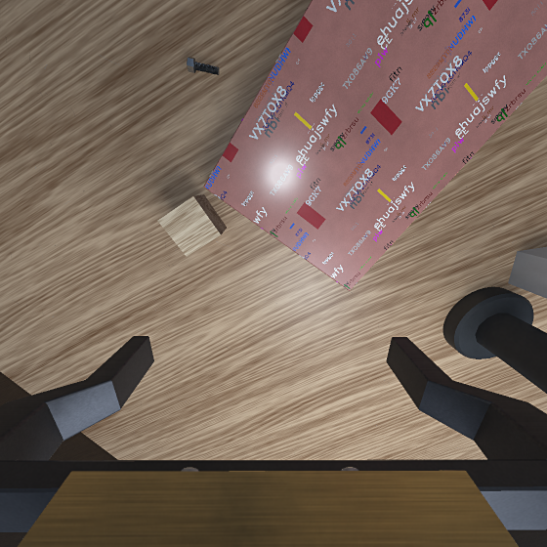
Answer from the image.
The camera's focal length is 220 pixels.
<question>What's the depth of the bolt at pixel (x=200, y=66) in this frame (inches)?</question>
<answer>6.4 inches</answer>
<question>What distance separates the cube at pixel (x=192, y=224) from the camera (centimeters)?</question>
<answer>17.6 centimeters</answer>
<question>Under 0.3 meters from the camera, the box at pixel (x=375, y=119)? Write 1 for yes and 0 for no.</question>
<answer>1</answer>
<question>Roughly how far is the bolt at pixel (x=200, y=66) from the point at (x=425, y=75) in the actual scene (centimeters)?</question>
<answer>16.2 centimeters</answer>
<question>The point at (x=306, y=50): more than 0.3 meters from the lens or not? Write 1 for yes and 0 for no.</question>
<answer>0</answer>
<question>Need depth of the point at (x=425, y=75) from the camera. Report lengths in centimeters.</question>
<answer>15.6 centimeters</answer>
